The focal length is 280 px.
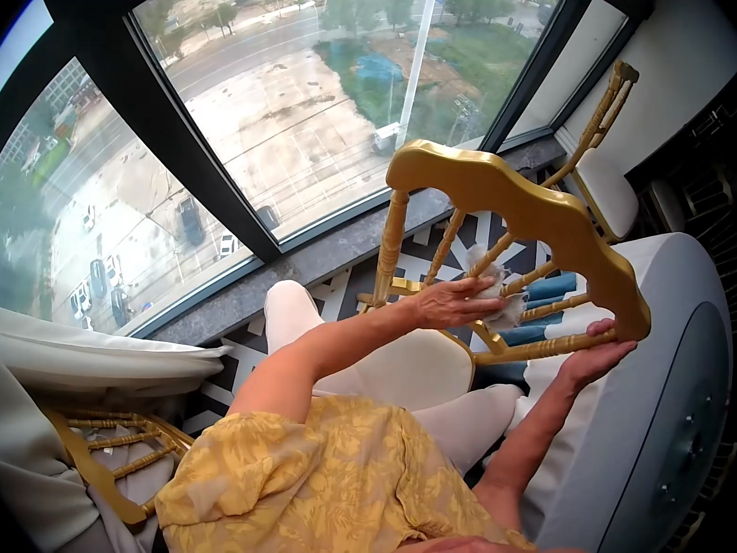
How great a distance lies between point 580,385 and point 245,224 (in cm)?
79.0

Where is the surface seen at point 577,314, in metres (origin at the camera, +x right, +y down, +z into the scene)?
(0.608, 0.114, 0.654)

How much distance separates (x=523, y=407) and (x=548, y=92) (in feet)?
5.573

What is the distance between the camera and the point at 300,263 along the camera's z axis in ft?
3.253

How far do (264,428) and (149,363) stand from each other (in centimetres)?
63.5

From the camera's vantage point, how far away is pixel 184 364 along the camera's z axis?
28.51 inches

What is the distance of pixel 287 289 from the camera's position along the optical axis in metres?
0.714

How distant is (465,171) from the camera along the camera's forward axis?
274 mm

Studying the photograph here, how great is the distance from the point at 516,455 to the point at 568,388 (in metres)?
0.129

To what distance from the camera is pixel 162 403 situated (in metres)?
0.702

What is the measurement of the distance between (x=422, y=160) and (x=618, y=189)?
1187 millimetres

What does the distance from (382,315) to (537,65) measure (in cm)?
89.5

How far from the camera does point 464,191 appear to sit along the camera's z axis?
300 millimetres

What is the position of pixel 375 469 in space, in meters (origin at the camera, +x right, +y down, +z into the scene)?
(0.007, 0.211, 0.256)

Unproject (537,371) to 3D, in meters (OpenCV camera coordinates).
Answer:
(0.434, 0.248, 0.605)

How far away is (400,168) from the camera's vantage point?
0.938 ft

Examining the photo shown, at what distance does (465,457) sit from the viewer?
1.665 feet

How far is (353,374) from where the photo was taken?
1.918 feet
